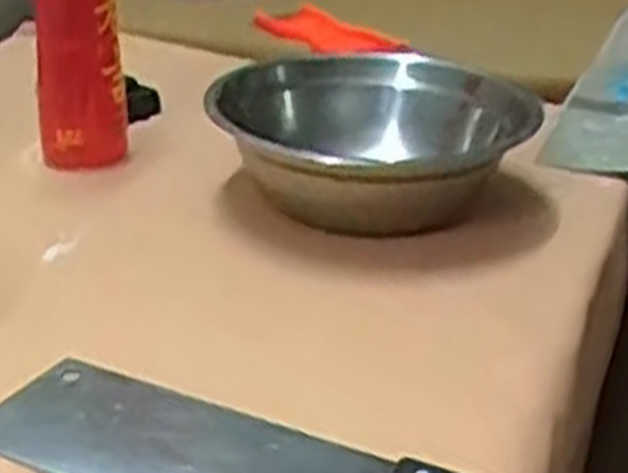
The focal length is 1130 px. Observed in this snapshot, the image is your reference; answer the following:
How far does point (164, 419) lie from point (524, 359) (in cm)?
18.2

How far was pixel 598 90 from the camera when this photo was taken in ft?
3.10

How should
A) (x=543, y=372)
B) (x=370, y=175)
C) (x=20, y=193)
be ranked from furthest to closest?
(x=20, y=193)
(x=370, y=175)
(x=543, y=372)

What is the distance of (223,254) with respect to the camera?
67.1 cm

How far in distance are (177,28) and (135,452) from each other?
67.5cm

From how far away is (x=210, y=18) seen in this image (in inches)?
41.99

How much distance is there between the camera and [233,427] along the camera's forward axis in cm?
50.4

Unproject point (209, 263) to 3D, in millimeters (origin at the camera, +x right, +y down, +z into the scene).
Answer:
(-64, 17, 681)

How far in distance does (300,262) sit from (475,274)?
0.327 feet

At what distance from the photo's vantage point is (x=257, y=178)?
2.343ft

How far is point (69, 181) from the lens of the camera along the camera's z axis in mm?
757

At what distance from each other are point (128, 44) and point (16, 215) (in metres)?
0.24

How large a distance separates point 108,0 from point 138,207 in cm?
14.2

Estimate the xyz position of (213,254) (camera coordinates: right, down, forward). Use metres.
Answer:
(-0.060, 0.011, 0.675)

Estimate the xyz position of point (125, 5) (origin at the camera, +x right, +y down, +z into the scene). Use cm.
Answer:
(-18.3, -22.4, 108.2)

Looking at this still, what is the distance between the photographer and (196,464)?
47.7 cm

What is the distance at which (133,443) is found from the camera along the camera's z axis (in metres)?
0.49

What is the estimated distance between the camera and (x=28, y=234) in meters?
0.66

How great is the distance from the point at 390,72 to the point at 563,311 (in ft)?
0.78

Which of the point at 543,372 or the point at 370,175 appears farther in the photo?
the point at 370,175

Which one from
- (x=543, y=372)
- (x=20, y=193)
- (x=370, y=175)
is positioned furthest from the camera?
(x=20, y=193)
